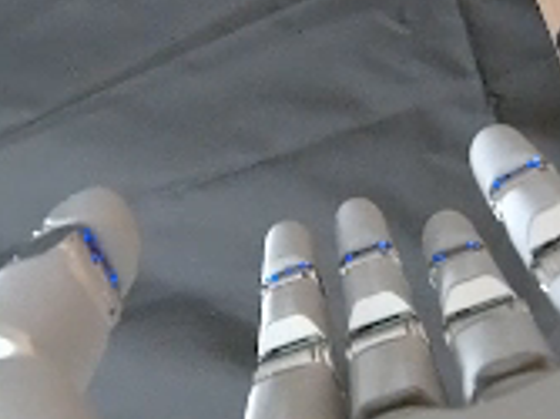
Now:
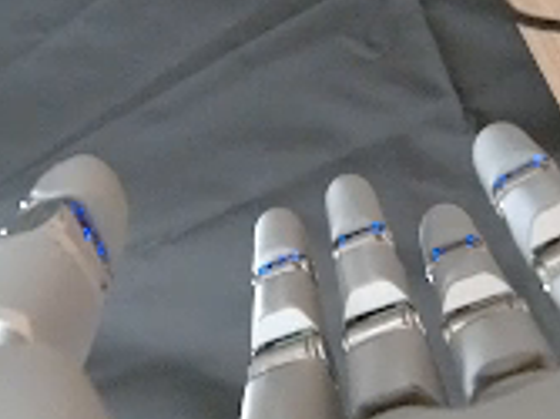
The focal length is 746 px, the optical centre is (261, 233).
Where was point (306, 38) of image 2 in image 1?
[344, 9]
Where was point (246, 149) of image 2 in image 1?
[278, 108]
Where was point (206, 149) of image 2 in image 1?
[239, 104]
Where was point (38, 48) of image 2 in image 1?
out of view
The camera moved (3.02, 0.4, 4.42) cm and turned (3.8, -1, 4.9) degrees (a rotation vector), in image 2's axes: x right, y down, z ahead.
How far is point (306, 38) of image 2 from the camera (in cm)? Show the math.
Match in image 1: (344, 9)
Lens distortion: small, but non-square pixels can throw off triangulation
Depth by eye: about 56.6 cm
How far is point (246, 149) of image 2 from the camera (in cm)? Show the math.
Match in image 1: (278, 108)
Lens distortion: small, but non-square pixels can throw off triangulation
Depth by eye: about 58.5 cm
